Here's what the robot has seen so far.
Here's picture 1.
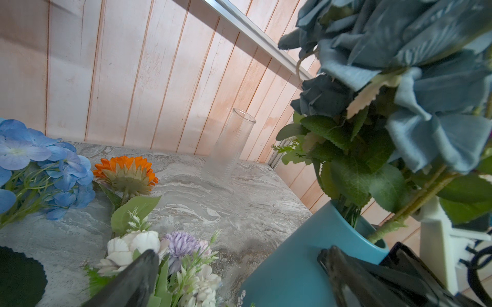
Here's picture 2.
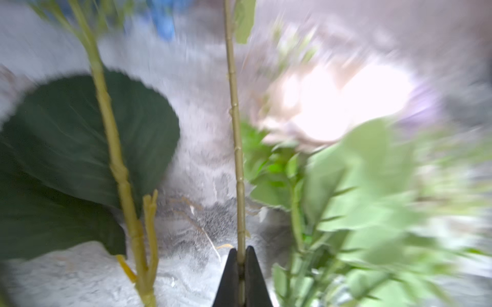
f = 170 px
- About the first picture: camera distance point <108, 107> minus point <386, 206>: 25.6 cm
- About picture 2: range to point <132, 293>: 13.0 cm
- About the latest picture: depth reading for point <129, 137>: 12.8 cm
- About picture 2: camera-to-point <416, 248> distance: 9.0 cm
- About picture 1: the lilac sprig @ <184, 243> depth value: 21.9 cm
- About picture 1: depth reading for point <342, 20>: 10.6 cm
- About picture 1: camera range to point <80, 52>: 33.8 cm
